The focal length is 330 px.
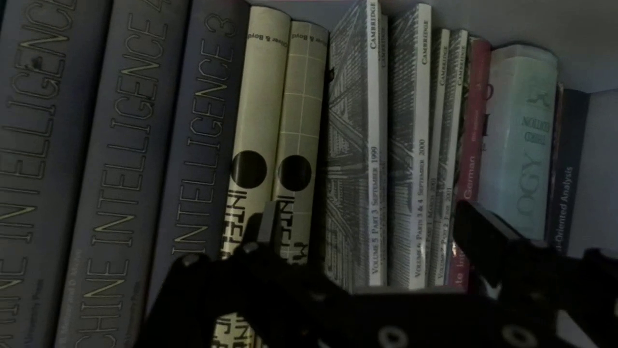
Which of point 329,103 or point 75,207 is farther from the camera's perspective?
point 329,103

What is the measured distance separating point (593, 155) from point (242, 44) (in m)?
0.263

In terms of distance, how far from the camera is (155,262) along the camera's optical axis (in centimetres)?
18.9

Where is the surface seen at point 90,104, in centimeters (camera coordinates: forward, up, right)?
(17.3, 3.6, -11.2)

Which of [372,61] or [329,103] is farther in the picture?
[329,103]

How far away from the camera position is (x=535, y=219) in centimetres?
19.9

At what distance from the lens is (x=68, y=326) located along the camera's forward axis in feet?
0.563

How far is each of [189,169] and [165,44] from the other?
7.1cm

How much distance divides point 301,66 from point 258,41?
31mm

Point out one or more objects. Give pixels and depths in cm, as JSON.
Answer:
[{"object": "red book", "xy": [473, 126], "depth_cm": 19.7}, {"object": "small book", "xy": [374, 145], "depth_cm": 17.3}]

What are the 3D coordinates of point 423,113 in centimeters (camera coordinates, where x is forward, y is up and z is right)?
(17.4, 3.2, 6.3)

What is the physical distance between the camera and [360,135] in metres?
0.183

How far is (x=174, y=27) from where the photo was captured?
188 millimetres

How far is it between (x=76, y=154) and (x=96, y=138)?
0.013 metres

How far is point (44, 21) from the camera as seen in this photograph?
0.160 m

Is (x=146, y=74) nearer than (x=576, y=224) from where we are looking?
Yes

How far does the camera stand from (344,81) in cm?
20.3

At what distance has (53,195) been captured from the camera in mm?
166
